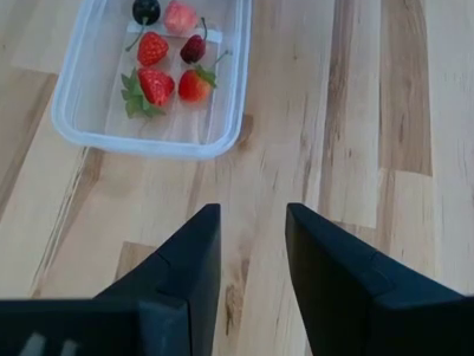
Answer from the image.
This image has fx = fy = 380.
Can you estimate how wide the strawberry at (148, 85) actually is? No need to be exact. 0.04 metres.
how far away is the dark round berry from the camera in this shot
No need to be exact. 0.32 metres.
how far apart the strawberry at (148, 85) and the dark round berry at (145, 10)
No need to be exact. 0.07 metres.
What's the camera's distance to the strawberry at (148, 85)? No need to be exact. 0.30 metres.
